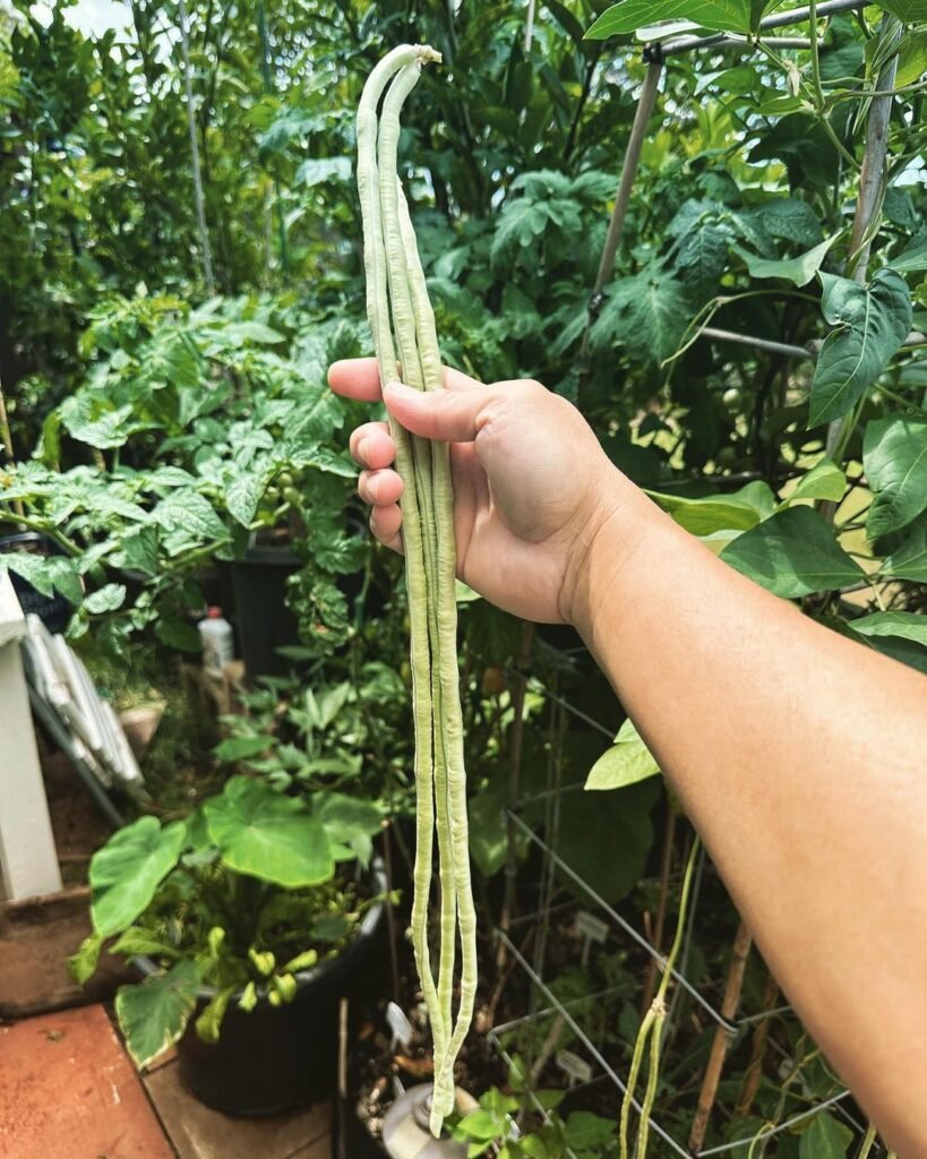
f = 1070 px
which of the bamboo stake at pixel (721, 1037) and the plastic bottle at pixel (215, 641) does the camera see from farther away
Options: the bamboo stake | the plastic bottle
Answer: the plastic bottle
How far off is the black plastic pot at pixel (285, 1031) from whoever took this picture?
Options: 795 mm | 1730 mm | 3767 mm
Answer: 1730 mm
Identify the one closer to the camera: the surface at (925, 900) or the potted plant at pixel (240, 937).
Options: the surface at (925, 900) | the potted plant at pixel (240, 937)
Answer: the surface at (925, 900)
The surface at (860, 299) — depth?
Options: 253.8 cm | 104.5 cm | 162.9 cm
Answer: 104.5 cm
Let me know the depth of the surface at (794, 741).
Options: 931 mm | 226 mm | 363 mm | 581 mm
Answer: 931 mm
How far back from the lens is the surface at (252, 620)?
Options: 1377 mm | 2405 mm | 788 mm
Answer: 2405 mm
